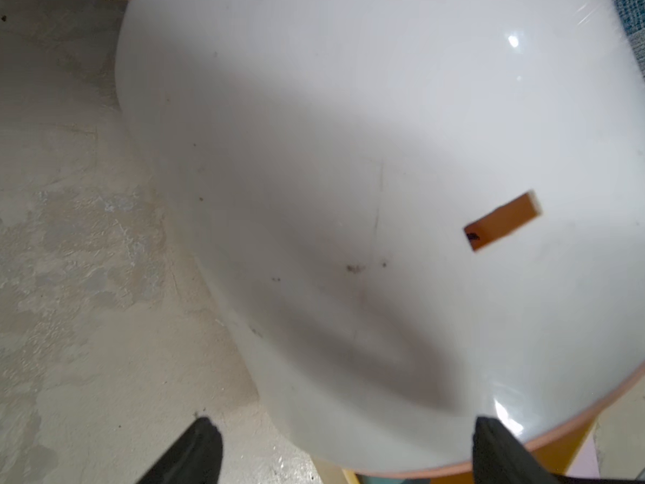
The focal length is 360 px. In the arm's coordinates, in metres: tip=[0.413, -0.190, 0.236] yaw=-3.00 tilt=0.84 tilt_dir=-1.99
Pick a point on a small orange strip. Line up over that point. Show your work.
Small orange strip: at (517, 208)
Going straight down, the gripper lands at: (212, 357)
Error right in the picture ≈ 0.034 m
Error up in the picture ≈ 0.056 m
Picture right, in the arm's axes = (cos(yaw), sin(yaw)) = (cos(-3.00), sin(-3.00)) = (-0.990, -0.141)
Picture up, in the arm's axes = (-sin(yaw), cos(yaw)) = (0.141, -0.990)
Move = error right · picture right + error up · picture up = 0.034 · (-0.990, -0.141) + 0.056 · (0.141, -0.990) = (-0.026, -0.060) m
New position = tip + move = (0.413, -0.190) + (-0.026, -0.060) = (0.387, -0.250) m
Length of the move = √((-0.026)² + (-0.060)²) = 0.065 m
Already lined up (within 0.02 m)? 0.065 ≥ 0.02, so no
